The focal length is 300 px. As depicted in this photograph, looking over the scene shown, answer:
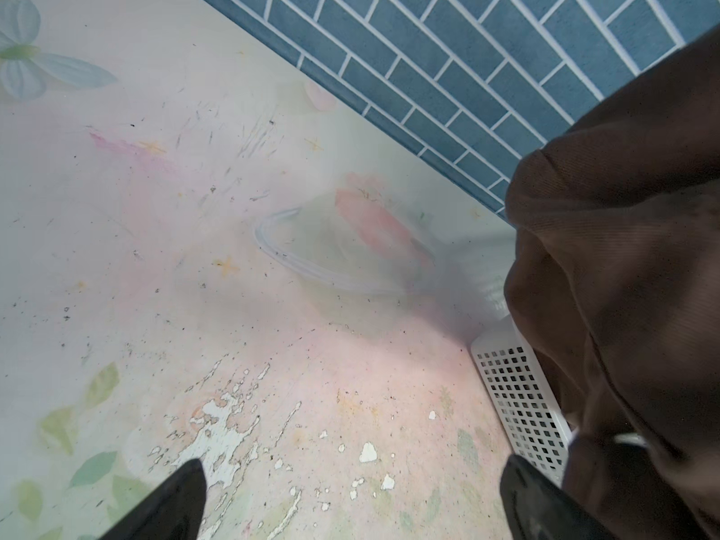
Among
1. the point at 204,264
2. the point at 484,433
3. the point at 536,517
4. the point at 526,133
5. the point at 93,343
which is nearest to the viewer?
the point at 536,517

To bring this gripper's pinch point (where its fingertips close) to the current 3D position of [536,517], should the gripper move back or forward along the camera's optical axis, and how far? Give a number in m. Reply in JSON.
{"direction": "back", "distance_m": 0.019}

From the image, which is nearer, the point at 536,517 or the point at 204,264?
the point at 536,517

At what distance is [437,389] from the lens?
1.273ft

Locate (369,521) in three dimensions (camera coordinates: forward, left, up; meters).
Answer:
(0.284, -0.009, -0.233)

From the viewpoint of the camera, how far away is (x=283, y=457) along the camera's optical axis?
0.267 meters

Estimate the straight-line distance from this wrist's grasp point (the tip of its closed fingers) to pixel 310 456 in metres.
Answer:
0.223

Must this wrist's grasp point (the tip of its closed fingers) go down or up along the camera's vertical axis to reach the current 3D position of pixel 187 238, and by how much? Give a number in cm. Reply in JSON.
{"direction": "up", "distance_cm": 8.5}

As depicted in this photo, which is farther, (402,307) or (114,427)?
(402,307)

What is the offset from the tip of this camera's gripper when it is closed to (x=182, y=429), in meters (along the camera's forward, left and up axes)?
(0.146, 0.143, -0.065)

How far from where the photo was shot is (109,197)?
274 millimetres

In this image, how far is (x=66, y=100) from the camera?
288mm

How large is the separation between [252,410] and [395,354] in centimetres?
18.0

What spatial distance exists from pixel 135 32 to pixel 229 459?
1.441ft

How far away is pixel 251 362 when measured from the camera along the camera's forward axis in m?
0.284

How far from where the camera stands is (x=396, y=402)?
1.148ft

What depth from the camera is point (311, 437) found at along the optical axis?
286mm

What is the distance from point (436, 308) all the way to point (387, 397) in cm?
15.3

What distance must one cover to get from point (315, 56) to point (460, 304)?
42.1cm

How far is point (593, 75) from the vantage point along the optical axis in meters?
0.444

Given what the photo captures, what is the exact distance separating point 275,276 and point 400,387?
19.2 centimetres

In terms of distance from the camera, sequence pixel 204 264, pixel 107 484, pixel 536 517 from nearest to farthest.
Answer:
pixel 536 517 < pixel 107 484 < pixel 204 264

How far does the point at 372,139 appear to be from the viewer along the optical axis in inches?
19.95

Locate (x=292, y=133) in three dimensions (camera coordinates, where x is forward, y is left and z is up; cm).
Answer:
(42.1, 9.2, 17.0)

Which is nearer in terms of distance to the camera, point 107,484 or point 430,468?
point 107,484

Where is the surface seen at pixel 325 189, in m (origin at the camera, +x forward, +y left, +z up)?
(0.414, 0.048, 0.099)

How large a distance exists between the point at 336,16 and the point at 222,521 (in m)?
0.562
